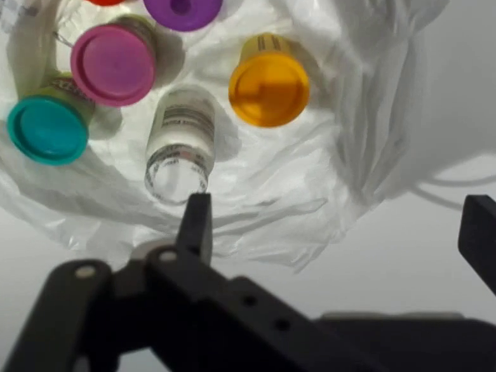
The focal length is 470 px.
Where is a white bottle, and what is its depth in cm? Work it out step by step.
Position in the image: (181, 124)
Endpoints: (147, 146), (214, 149)
Span in pixels = sqrt((214 - 147)^2 + (149 - 146)^2) = 67 px
True span ≈ 4.2 cm
Distance from the camera = focal length * true span / span in pixels = 470 * 4.2 / 67 = 29.5 cm
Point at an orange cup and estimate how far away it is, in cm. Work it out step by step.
Position in the image: (269, 88)
Endpoints: (255, 126), (288, 40)
Span in pixels = sqrt((288 - 255)^2 + (126 - 40)^2) = 92 px
True span ≈ 6.2 cm
Distance from the camera = focal length * true span / span in pixels = 470 * 6.2 / 92 = 31.7 cm
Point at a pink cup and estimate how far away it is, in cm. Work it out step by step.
Position in the image: (114, 65)
Endpoints: (70, 66), (155, 64)
Span in pixels = sqrt((155 - 70)^2 + (66 - 64)^2) = 85 px
True span ≈ 5.0 cm
Distance from the camera = focal length * true span / span in pixels = 470 * 5.0 / 85 = 27.6 cm
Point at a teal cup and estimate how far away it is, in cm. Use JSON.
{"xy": [49, 129], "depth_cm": 30.7}
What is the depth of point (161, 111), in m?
0.322
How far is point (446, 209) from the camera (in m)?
0.424
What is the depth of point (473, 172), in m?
0.399
